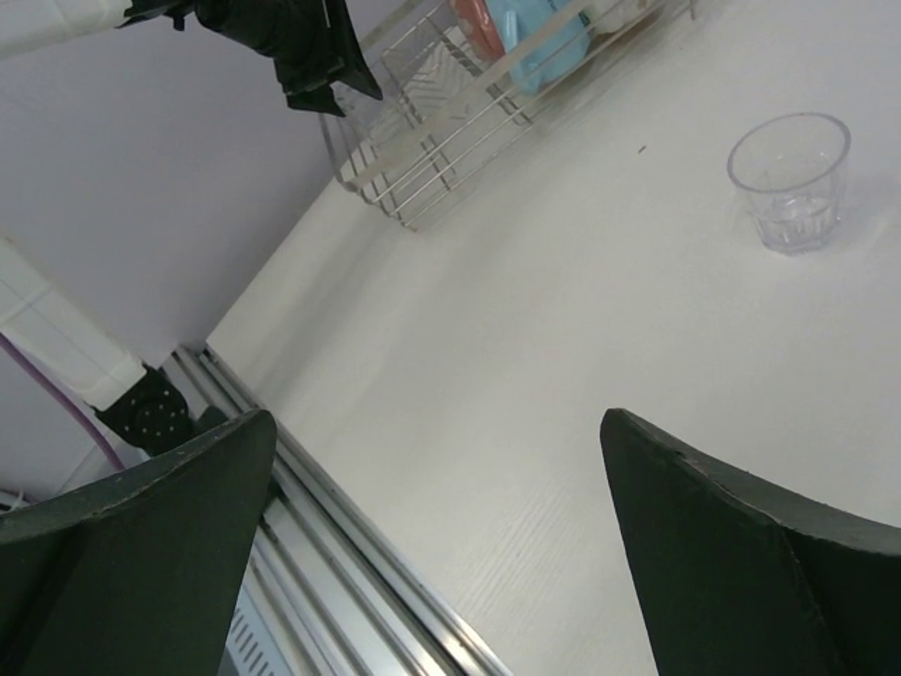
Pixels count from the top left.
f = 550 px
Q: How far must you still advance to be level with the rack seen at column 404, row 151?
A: 15.8 inches
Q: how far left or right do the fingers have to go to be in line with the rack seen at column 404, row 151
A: left 1.5 inches
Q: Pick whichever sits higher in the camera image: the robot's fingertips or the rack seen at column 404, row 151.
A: the rack seen at column 404, row 151
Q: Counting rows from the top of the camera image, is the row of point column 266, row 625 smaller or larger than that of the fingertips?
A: larger
